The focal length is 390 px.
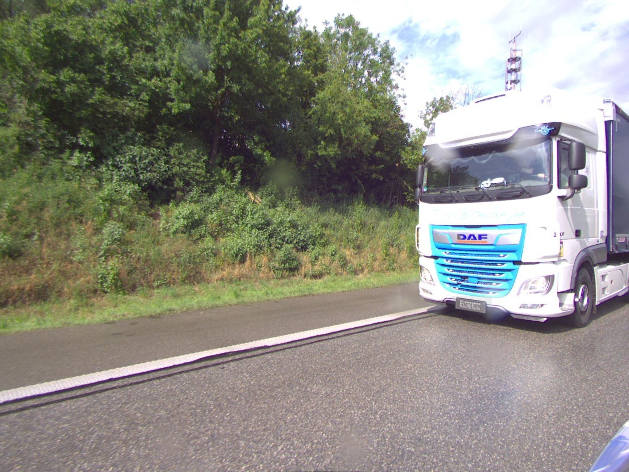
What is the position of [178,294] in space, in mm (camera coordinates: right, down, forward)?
(-3561, 1465, 10316)

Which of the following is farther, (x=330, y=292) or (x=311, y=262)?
(x=311, y=262)

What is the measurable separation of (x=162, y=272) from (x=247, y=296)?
295cm

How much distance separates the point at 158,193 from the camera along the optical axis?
551 inches

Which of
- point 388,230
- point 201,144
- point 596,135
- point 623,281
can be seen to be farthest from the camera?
point 388,230

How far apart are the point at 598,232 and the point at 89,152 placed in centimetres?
1679

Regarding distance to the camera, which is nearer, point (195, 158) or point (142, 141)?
point (142, 141)

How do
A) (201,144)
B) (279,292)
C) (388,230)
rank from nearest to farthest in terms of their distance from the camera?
1. (279,292)
2. (201,144)
3. (388,230)

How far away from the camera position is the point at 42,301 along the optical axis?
8721 millimetres

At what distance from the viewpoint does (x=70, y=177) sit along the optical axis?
12.6 m

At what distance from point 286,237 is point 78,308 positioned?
712 centimetres

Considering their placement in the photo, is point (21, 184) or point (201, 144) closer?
point (21, 184)

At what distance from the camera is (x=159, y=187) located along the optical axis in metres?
14.6

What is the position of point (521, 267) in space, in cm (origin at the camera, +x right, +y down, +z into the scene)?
(320, 47, 595)

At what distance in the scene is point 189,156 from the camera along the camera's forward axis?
15.3m

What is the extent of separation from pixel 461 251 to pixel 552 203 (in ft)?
5.31

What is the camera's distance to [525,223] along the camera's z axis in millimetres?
5942

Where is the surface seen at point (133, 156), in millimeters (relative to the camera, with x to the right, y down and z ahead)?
(-6166, -2618, 13449)

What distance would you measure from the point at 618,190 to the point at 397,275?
7.16 meters

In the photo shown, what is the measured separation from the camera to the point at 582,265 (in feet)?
21.3

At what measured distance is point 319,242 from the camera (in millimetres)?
15339

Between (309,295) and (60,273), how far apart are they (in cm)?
596

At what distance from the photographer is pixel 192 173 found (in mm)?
14603
